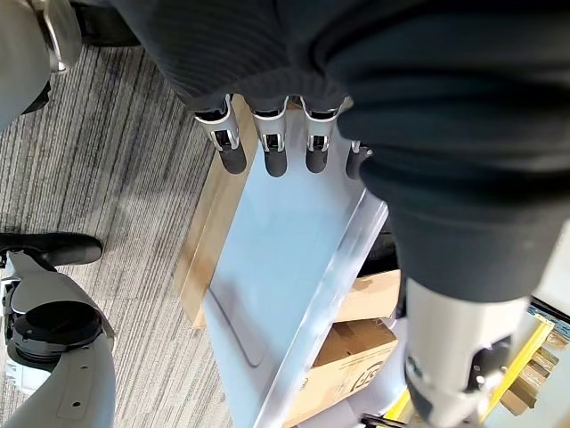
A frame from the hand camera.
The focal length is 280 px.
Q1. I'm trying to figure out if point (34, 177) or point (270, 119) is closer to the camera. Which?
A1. point (270, 119)

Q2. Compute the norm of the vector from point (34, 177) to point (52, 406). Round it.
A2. approx. 44 cm

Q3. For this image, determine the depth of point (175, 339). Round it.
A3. approx. 75 cm

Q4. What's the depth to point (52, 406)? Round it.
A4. approx. 21 cm

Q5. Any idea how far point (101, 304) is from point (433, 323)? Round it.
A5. approx. 73 cm

